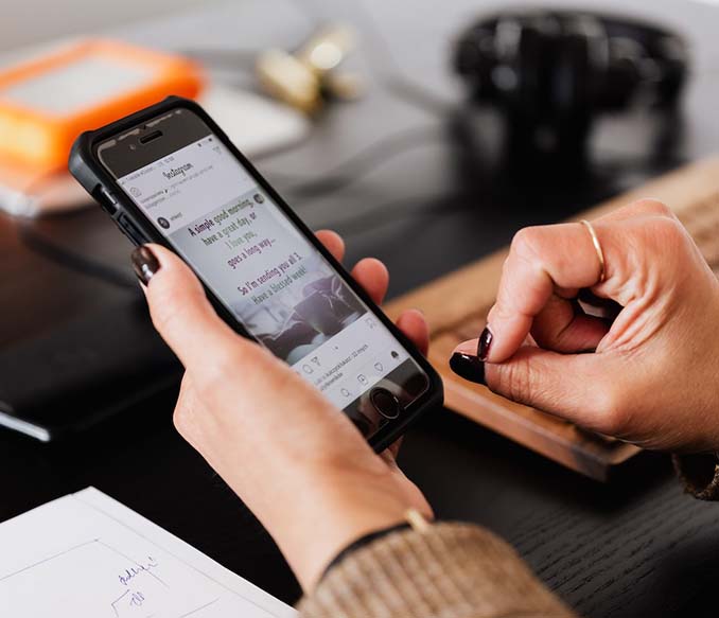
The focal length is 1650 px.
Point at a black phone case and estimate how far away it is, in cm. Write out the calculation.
Location: (148, 233)
Endpoints: (88, 131), (438, 405)
Apparent span = √((438 − 88)² + (405 − 131)²) = 444 px
Actual span ≈ 14.3 cm
Distance from the camera = focal length × actual span / apparent span = 1650 × 14.3 / 444 = 53.1 cm
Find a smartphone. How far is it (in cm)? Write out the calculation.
Location: (255, 262)
Endpoints: (108, 125), (417, 415)
Apparent span = √((417 − 108)² + (415 − 125)²) = 424 px
Actual span ≈ 14.0 cm
Distance from the camera = focal length × actual span / apparent span = 1650 × 14.0 / 424 = 54.5 cm
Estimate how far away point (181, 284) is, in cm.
49.1
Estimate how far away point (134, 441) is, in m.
0.582
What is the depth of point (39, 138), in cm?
73.3
